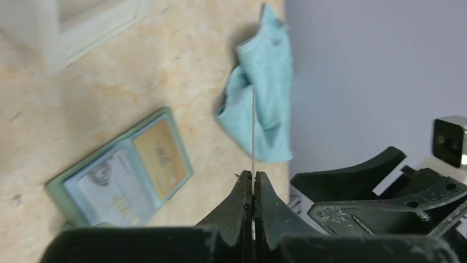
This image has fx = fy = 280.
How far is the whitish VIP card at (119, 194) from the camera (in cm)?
27.5
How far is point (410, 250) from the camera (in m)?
0.033
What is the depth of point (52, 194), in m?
0.236
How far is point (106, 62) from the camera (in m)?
0.283
